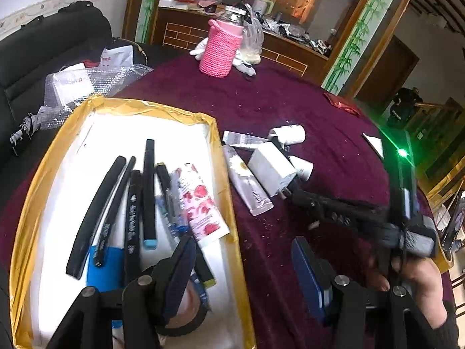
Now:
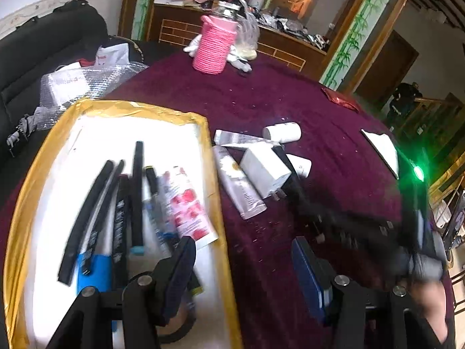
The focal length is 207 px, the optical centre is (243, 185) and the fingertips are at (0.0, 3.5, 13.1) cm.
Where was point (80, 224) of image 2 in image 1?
[92, 217]
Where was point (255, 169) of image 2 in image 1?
[263, 168]
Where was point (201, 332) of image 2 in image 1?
[212, 325]
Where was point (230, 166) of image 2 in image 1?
[238, 165]
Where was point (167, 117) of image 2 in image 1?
[177, 116]
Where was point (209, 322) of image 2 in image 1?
[221, 314]
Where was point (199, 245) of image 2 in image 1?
[209, 239]
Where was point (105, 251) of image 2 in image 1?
[118, 244]
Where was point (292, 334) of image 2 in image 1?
[300, 328]
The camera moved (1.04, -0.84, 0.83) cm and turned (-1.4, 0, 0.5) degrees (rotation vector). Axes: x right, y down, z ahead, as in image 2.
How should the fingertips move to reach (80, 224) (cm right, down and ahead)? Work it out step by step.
Match in image 1: (92, 217)
Lens distortion: too large to triangulate
Depth ≈ 14.2 cm
Right of the camera ≈ -14.8 cm
Down from the camera ≈ 3.5 cm
Offset = (right, down, depth) − fingertips = (-14.8, 3.5, 14.2) − (0.0, 3.5, 13.1) = (-14.8, 0.0, 1.1) cm
Would closing now pinch that exact spot? no
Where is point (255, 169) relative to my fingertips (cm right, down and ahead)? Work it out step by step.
Match in image 1: (263, 168)
Lens distortion: small
With the camera's turn undone = (263, 168) rotated by (1.4, 0, -0.5) degrees = (263, 163)
Parallax in x = 263 − 255 = 8 px, too small to triangulate
Depth ≈ 25.5 cm
Right of the camera = (x − centre x) × depth ÷ focal length = (255 − 243) × 25.5 ÷ 207 = 1.5 cm
Down from the camera = (y − centre y) × depth ÷ focal length = (169 − 185) × 25.5 ÷ 207 = -2.0 cm
Offset = (right, down, depth) − fingertips = (1.5, -2.0, 25.5) − (0.0, 3.5, 13.1) = (1.5, -5.5, 12.4) cm
Would closing now pinch that exact spot? no
